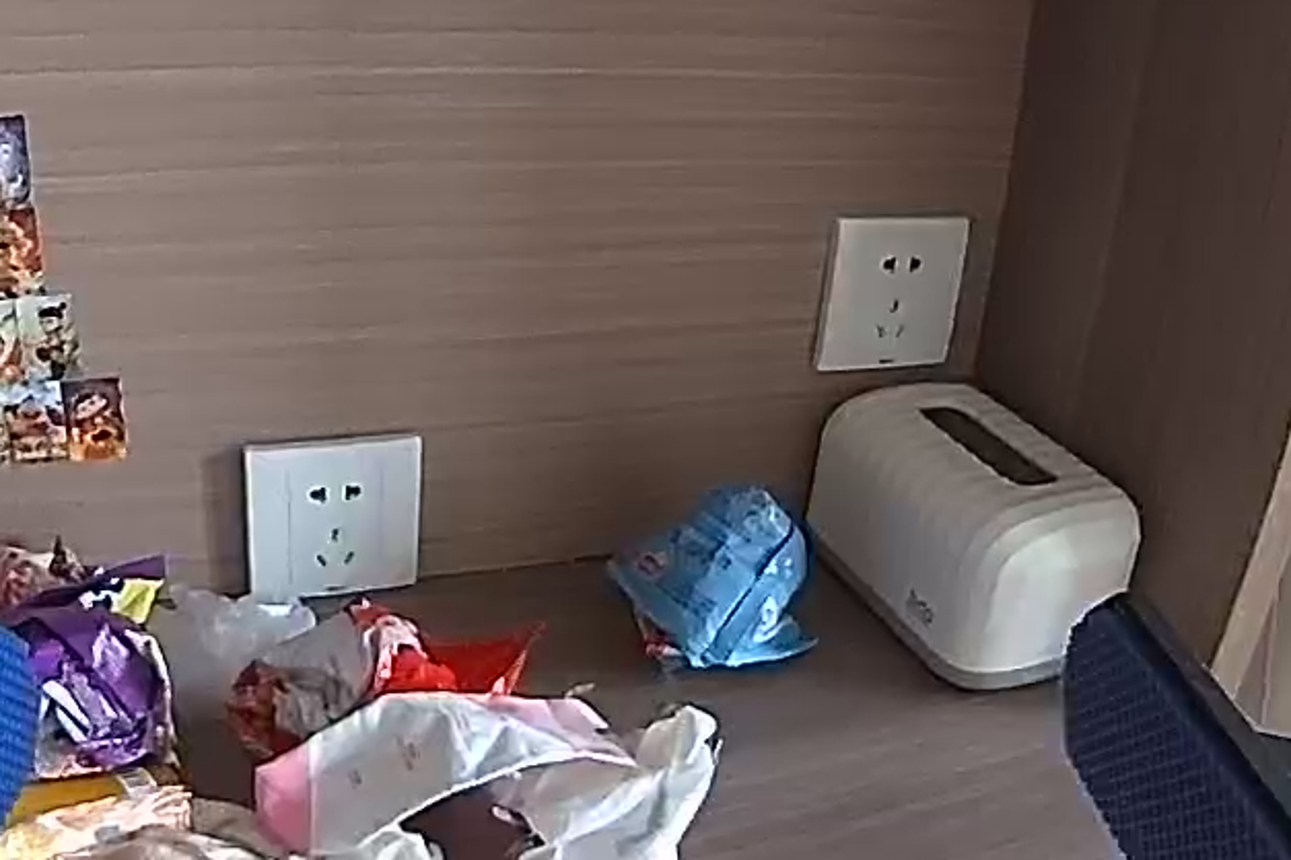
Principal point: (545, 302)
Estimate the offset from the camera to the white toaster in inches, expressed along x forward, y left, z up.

(22.4, -7.6, -4.4)

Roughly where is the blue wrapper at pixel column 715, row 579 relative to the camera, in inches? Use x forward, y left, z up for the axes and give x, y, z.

(21.9, -3.0, -5.4)

